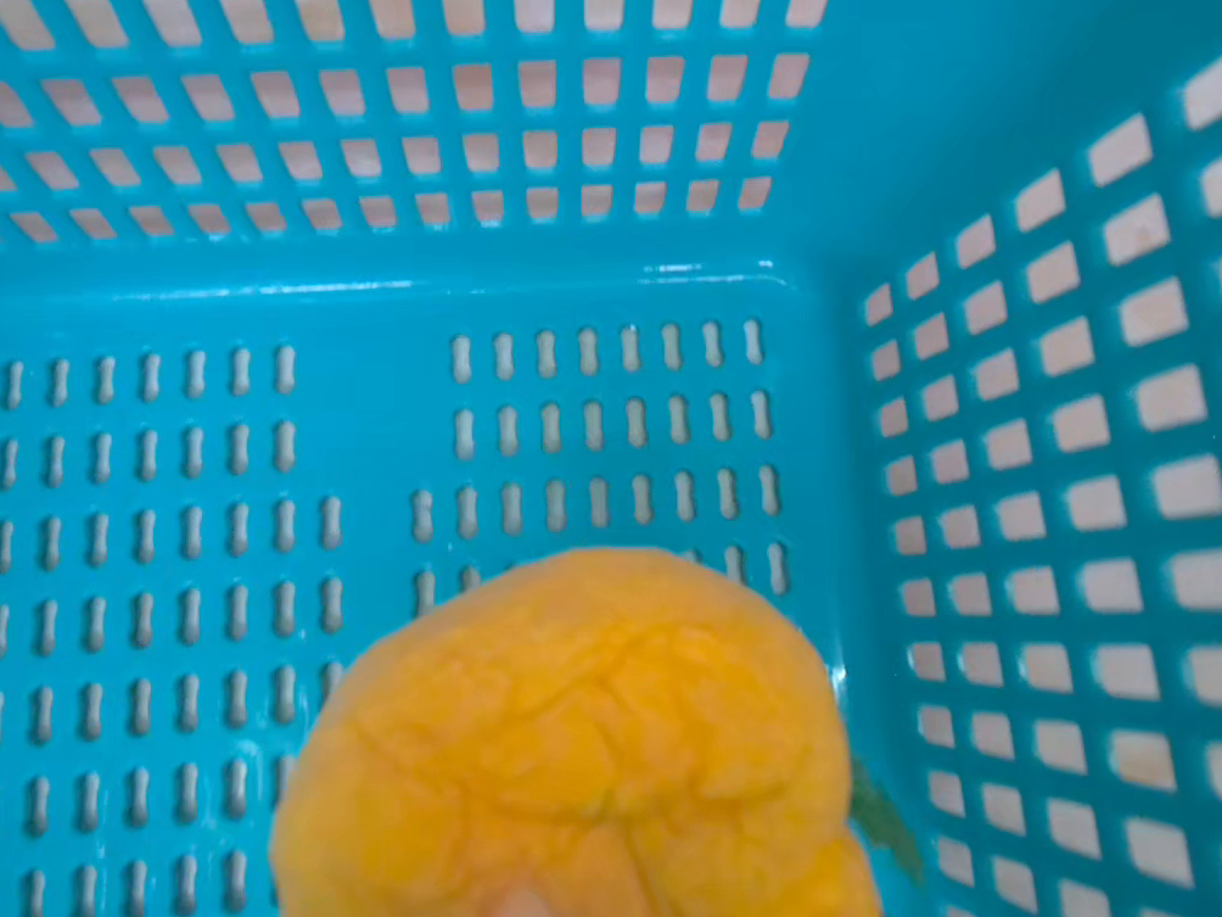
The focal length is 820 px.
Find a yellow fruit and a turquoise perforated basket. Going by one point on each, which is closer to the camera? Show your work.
Yellow fruit: pixel (584, 907), depth ≈ 6.6 cm
Turquoise perforated basket: pixel (146, 207), depth ≈ 15.8 cm
Compare the depths: 6.6 < 15.8
Closer: yellow fruit
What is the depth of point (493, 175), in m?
0.15
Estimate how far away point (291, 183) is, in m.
0.15
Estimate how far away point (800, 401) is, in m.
0.18
